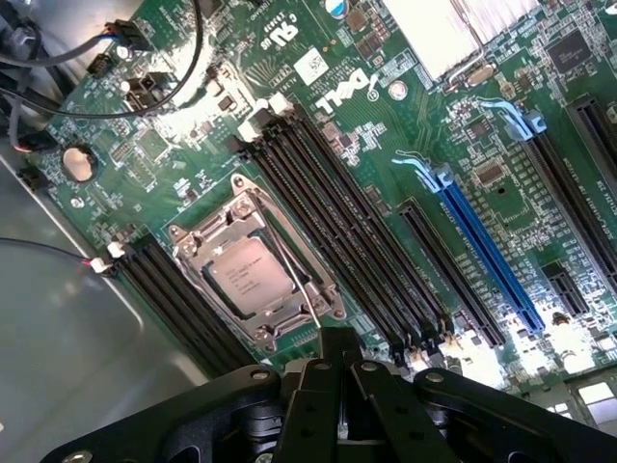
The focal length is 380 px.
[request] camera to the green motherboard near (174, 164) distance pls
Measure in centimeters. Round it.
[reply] 22 cm
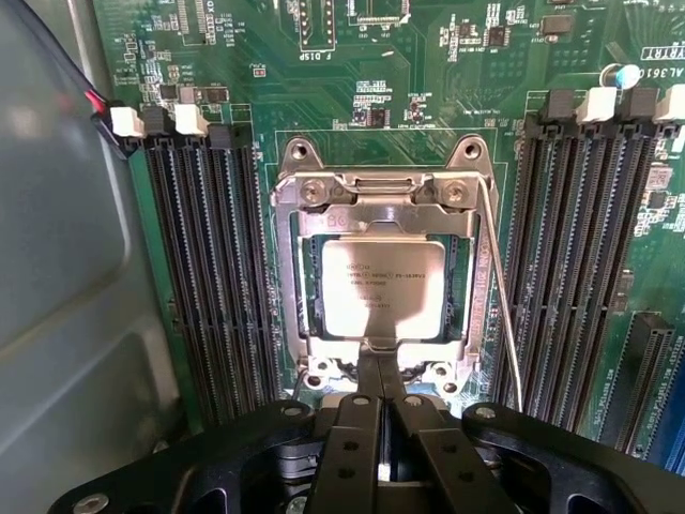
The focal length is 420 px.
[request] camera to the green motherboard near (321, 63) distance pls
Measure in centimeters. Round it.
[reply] 13 cm
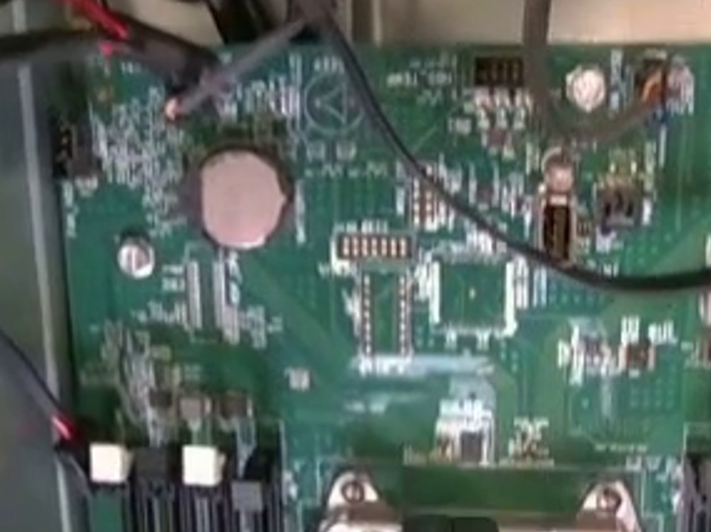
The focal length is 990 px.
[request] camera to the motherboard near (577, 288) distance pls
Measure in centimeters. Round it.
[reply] 20 cm
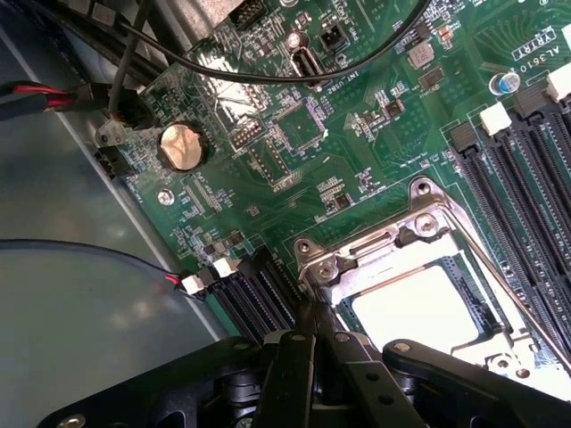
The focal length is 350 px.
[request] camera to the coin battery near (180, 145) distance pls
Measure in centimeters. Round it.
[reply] 15 cm
